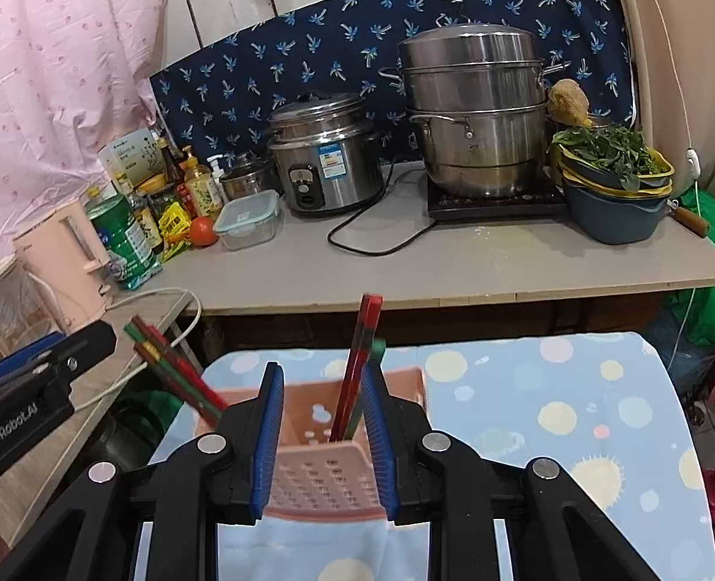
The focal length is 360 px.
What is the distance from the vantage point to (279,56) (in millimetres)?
864

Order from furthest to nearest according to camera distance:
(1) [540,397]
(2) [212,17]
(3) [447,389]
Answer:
(2) [212,17] > (3) [447,389] > (1) [540,397]

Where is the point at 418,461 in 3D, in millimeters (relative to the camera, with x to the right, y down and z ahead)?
(14, 39, 76)

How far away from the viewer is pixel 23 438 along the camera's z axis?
6.8 centimetres

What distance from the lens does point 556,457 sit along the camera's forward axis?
0.315 m

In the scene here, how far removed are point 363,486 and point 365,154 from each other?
27.31 inches

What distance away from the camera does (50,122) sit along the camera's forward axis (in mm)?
620

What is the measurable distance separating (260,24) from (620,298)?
3.633 feet

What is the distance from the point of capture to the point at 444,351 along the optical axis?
484mm

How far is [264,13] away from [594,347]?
3.927ft

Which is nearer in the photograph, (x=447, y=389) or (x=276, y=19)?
(x=447, y=389)

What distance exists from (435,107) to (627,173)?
0.352 meters

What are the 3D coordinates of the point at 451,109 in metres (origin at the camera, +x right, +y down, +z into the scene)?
(0.170, -0.313, 0.571)

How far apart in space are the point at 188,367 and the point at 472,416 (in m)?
0.306

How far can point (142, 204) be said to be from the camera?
84.6 cm

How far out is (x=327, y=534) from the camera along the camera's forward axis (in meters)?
0.306

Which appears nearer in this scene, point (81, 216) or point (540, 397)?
point (540, 397)

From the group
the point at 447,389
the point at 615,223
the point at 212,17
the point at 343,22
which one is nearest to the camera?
the point at 447,389

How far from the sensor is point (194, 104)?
99.3cm

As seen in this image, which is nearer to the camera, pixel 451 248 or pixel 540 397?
pixel 540 397

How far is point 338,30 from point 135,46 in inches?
25.39

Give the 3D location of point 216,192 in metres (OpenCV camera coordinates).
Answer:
(-0.405, -0.284, 0.981)

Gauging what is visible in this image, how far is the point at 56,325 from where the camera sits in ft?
1.757
